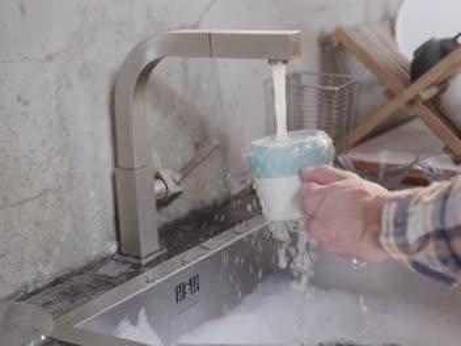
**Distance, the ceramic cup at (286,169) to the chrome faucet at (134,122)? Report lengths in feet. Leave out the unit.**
1.0

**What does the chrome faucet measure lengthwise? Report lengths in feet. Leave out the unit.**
1.0

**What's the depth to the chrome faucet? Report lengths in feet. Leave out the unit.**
4.9

